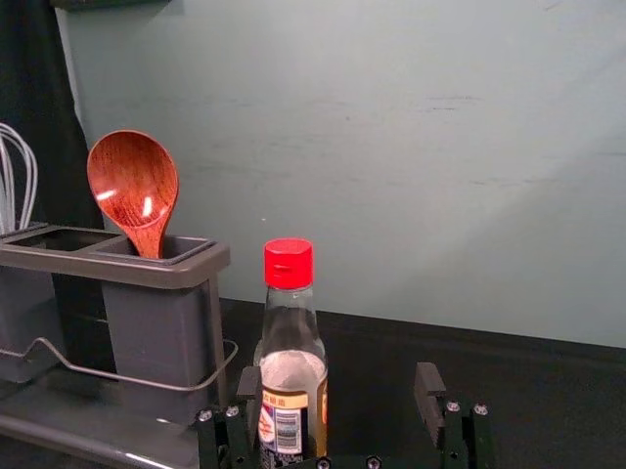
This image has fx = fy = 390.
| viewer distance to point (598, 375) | 0.380 metres |
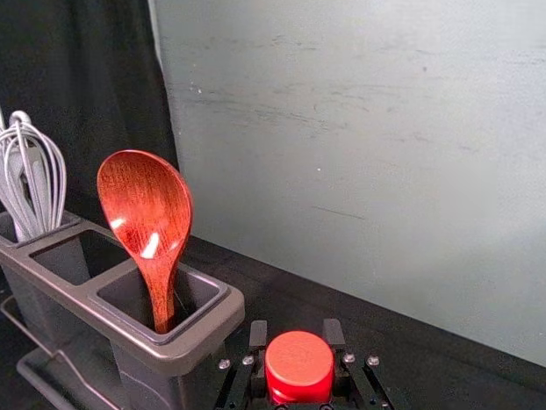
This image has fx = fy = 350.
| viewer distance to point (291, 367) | 0.128 metres |
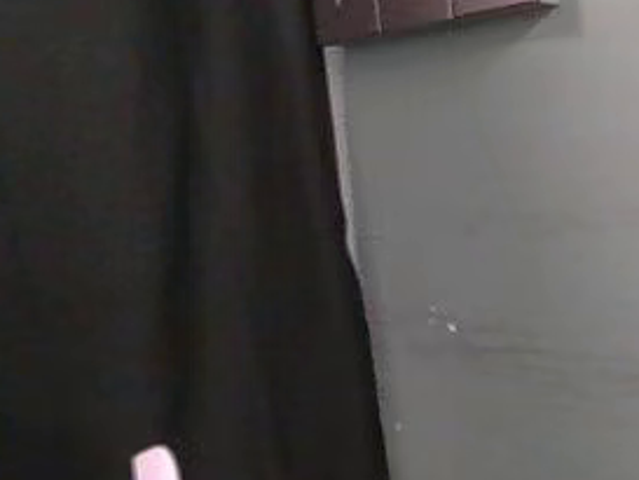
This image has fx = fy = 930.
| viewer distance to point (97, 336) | 0.888 metres |
